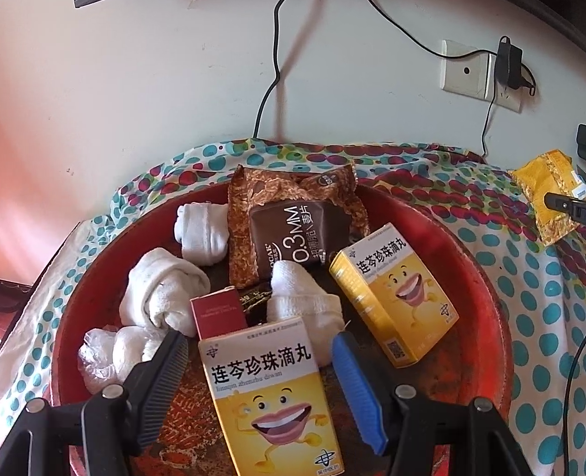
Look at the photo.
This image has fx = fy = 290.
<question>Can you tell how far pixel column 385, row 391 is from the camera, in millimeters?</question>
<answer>approx. 76 mm</answer>
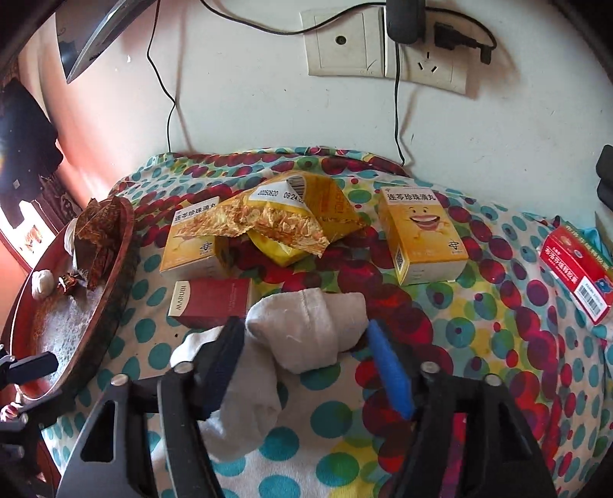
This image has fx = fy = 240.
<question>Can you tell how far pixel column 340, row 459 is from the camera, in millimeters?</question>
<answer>approx. 99 mm</answer>
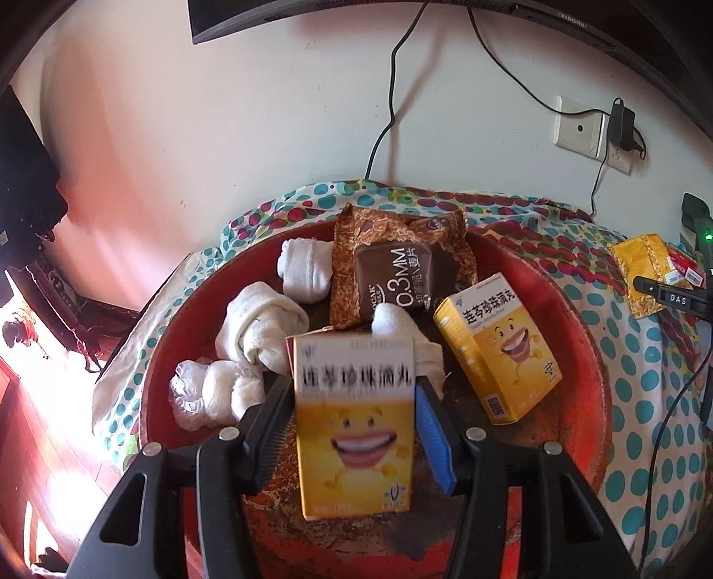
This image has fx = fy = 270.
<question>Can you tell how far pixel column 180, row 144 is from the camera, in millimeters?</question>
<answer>approx. 414 mm</answer>
